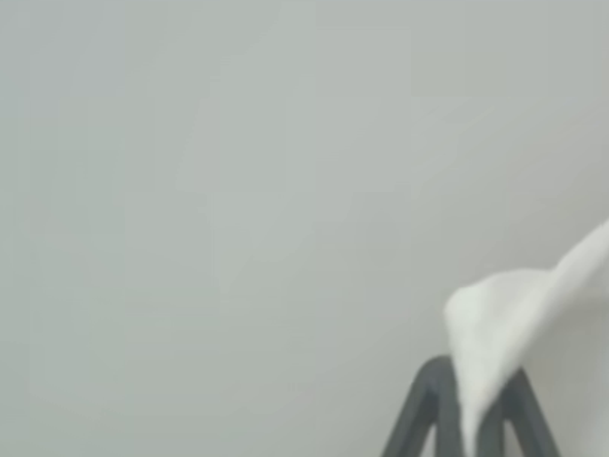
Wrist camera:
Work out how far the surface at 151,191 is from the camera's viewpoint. 0.571 m
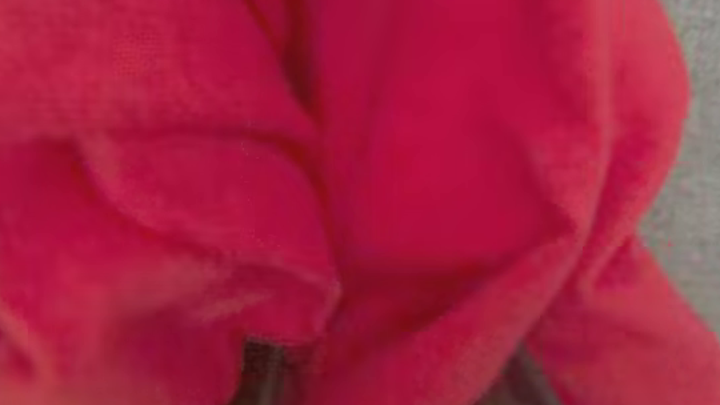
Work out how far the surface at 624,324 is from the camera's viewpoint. 0.091 m
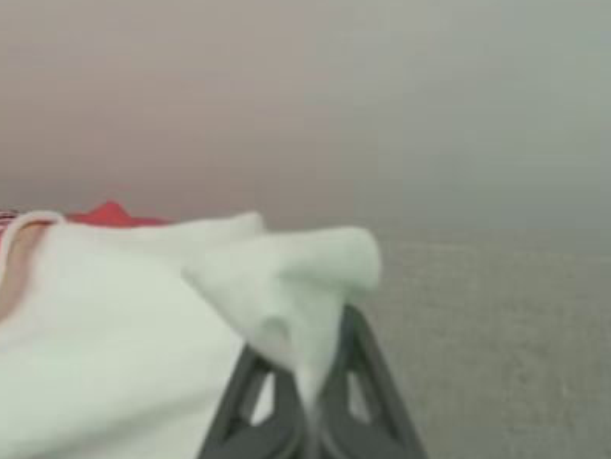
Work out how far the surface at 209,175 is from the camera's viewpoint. 0.451 m
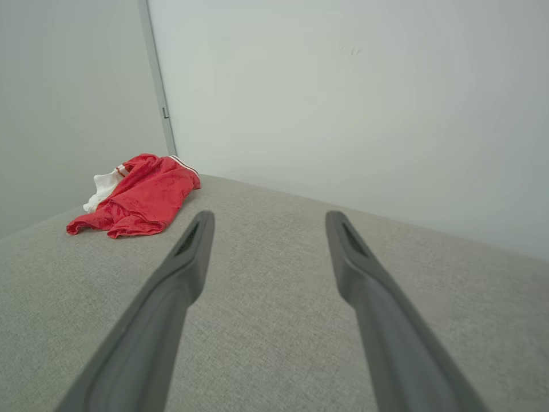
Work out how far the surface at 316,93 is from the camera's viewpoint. 0.622 m
